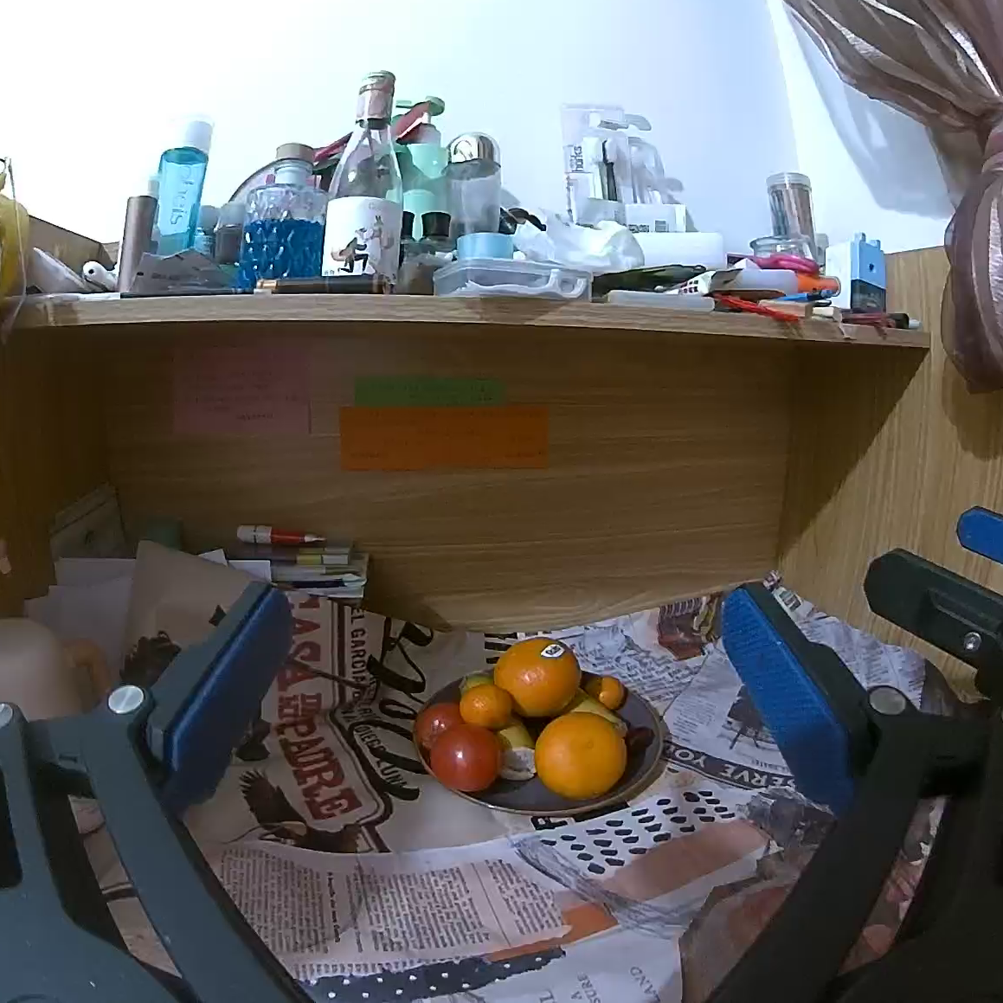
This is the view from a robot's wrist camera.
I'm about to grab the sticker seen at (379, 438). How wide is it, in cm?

roughly 6.1 centimetres

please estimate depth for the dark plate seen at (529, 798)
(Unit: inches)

roughly 12.1 inches

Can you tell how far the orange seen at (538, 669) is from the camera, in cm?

roughly 36.6 centimetres

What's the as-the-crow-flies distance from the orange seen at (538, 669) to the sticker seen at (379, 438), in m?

roughly 0.263 metres

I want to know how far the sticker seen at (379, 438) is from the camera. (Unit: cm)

roughly 50.4 centimetres

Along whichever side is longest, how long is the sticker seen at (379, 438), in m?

roughly 0.205 metres

